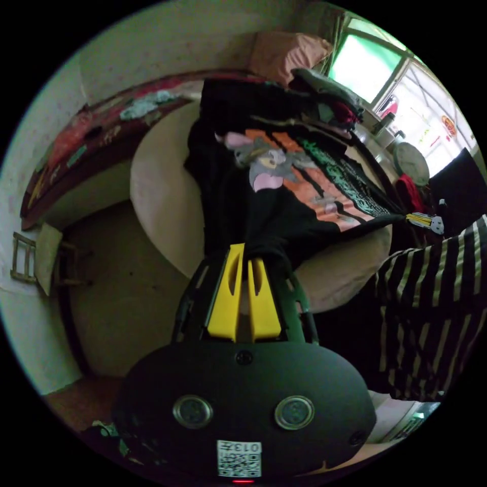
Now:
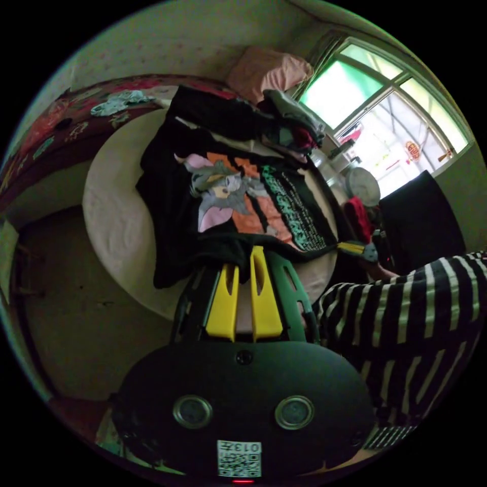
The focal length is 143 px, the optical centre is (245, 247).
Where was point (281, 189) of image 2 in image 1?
[331, 160]
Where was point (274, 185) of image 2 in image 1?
[321, 157]
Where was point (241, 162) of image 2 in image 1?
[280, 138]
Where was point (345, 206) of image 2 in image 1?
[397, 185]
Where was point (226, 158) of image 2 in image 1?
[264, 133]
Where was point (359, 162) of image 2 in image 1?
[403, 137]
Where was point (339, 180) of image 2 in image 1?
[387, 157]
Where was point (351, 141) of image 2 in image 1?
[391, 115]
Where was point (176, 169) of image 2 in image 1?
[218, 149]
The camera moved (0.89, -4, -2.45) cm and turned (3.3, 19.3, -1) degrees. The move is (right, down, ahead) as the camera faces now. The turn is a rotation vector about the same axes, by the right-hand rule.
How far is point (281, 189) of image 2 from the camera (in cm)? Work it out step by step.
Match in image 1: (331, 160)
Lens distortion: too large to triangulate
Depth ~ 47.7 cm
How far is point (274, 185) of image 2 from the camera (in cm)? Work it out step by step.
Match in image 1: (321, 157)
Lens distortion: too large to triangulate
Depth ~ 46.4 cm
